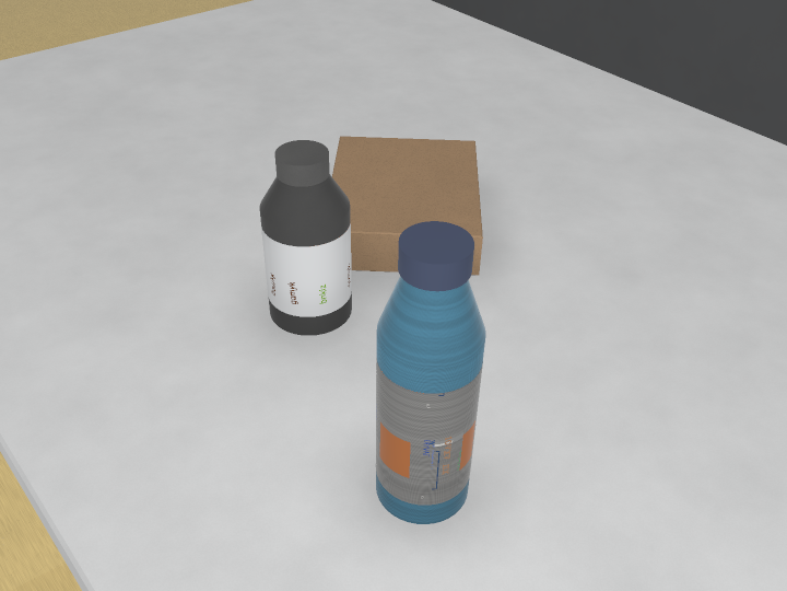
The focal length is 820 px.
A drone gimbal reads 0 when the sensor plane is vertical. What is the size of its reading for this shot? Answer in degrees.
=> around 38 degrees
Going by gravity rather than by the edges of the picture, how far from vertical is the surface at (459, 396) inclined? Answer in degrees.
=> around 0 degrees
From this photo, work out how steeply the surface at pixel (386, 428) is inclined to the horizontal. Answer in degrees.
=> around 90 degrees
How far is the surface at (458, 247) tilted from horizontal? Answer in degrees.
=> around 0 degrees
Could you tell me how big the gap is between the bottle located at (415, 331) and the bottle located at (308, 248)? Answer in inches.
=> around 4 inches
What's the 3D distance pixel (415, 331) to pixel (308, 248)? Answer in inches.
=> around 6 inches
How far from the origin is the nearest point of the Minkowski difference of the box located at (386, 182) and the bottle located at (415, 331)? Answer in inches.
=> around 6 inches
